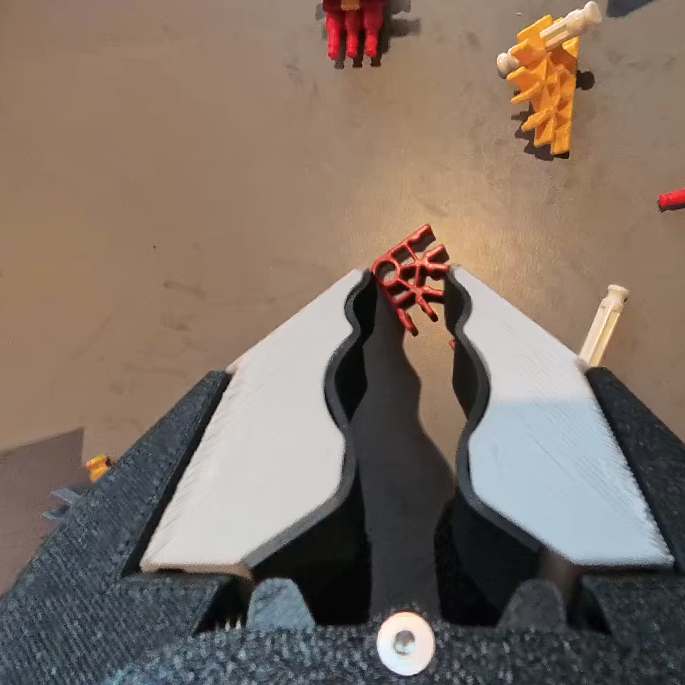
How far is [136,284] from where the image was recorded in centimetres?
18.7

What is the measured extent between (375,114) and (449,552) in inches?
5.53

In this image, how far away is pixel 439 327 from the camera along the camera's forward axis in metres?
0.152

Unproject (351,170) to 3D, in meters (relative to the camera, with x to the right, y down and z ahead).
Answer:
(0.005, -0.058, 0.164)

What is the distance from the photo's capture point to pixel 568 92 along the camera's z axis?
139 mm

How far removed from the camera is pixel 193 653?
0.179ft

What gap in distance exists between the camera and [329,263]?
16.5 cm

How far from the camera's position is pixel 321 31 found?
0.170m

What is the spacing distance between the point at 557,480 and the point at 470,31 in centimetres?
14.8

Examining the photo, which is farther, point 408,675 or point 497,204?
point 497,204

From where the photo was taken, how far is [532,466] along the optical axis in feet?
0.238

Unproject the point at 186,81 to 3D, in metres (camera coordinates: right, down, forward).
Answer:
(-0.053, -0.094, 0.186)

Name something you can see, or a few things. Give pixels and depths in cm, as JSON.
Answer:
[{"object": "flat red connector", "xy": [412, 284], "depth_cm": 15.2}, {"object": "worktop", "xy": [207, 148], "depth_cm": 18.2}]

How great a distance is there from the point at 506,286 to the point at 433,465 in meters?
0.059

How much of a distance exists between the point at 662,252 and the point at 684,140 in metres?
0.034

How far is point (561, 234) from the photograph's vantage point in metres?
0.142
